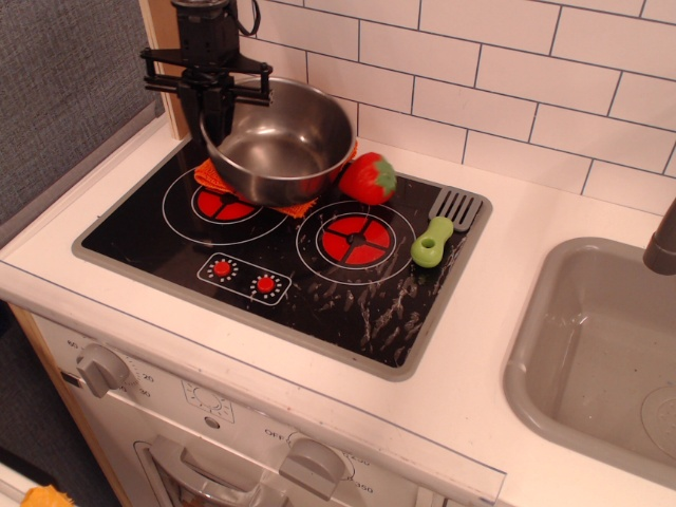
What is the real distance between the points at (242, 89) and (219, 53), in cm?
3.1
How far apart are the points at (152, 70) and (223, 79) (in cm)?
6.0
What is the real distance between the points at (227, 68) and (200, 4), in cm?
4.8
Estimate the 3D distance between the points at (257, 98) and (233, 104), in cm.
2.6
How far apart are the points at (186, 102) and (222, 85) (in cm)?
3.2
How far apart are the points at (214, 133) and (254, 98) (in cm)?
4.3
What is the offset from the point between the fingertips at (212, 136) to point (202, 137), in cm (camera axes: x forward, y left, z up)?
-0.5, 0.7, -0.2
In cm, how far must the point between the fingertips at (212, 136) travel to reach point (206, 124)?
1.1
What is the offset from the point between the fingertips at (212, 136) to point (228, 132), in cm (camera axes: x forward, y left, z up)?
0.3, -1.2, 0.4
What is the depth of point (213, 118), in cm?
49.0
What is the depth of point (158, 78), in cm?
49.4
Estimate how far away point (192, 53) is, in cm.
46.6
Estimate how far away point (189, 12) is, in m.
0.439
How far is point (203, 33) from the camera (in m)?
0.455
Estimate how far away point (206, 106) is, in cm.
50.9
